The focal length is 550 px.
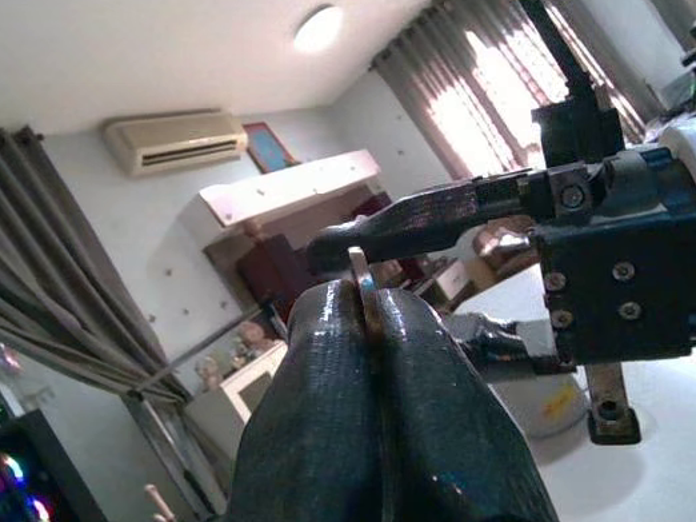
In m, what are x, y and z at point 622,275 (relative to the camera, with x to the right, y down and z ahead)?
(0.069, 0.004, 0.139)

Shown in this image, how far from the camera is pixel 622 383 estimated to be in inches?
6.40

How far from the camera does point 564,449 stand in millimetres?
515

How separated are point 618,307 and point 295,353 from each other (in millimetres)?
103

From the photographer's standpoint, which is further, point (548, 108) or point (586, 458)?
point (586, 458)

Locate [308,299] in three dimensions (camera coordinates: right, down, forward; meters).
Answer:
(-0.007, 0.006, 0.089)

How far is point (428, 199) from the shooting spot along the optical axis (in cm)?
16.3

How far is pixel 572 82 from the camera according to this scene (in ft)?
0.504

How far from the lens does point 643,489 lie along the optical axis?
0.404 metres

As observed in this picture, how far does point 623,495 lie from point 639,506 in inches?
0.83

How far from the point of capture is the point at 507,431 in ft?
0.201

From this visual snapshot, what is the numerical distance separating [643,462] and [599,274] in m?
0.369

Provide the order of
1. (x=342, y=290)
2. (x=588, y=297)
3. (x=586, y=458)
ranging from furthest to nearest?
(x=586, y=458) → (x=588, y=297) → (x=342, y=290)

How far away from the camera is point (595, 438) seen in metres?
0.171

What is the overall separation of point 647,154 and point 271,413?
12.8 cm

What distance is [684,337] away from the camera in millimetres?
138

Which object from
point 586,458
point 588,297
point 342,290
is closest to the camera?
point 342,290

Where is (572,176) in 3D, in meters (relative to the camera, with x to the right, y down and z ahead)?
(0.059, -0.022, 0.146)

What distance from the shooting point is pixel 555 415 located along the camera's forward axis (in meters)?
0.560

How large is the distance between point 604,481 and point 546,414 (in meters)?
0.125
